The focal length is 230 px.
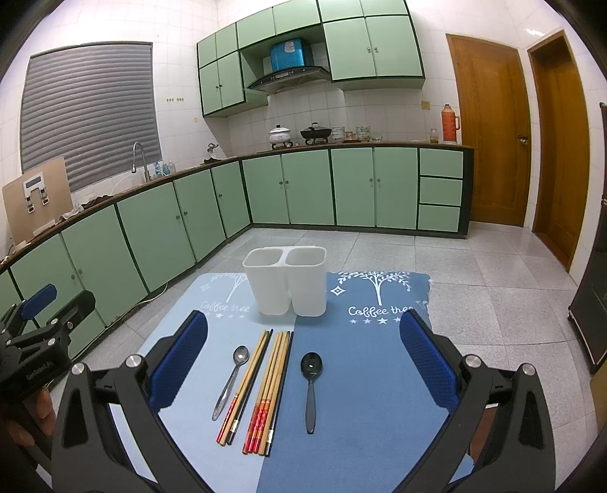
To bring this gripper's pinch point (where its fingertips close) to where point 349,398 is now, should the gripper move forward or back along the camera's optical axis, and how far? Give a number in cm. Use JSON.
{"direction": "forward", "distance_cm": 15.1}

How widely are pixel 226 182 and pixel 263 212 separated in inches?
20.08

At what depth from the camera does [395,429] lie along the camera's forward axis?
0.718 feet

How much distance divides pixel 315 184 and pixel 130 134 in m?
1.825

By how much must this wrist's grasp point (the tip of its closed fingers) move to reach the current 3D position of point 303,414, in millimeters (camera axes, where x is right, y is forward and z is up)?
(-2, 135, -195)

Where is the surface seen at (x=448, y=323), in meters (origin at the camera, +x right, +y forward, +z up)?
(0.728, 0.962, -0.378)

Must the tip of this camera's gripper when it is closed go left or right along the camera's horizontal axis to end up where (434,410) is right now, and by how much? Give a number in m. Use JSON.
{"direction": "right", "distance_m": 0.181}

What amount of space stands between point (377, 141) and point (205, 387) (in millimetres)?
2005

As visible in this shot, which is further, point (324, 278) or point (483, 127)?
point (483, 127)

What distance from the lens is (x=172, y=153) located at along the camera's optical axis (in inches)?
77.61

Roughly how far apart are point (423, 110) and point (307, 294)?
2.277 metres

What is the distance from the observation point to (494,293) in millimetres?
1046

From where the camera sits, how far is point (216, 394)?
29.7cm

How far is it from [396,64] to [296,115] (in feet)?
4.153

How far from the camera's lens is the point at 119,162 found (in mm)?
1453

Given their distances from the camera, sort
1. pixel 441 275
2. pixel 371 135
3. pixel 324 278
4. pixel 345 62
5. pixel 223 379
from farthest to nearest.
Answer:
pixel 371 135
pixel 345 62
pixel 441 275
pixel 324 278
pixel 223 379

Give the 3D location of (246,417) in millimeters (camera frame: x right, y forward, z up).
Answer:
(-82, 261, -243)

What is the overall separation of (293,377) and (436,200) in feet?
5.947

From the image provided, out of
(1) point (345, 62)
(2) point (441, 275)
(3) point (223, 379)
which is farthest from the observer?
(1) point (345, 62)

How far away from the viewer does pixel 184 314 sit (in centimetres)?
48.6

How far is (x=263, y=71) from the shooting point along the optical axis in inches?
83.17

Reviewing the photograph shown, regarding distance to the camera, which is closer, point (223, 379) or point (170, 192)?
point (223, 379)

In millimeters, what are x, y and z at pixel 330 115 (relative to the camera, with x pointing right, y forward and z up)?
(278, 2154, 1389)

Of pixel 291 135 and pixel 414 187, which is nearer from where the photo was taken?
pixel 414 187

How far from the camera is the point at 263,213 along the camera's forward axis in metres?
2.392

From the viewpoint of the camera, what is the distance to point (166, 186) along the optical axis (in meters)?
1.434

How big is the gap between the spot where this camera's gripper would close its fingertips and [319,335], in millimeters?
300
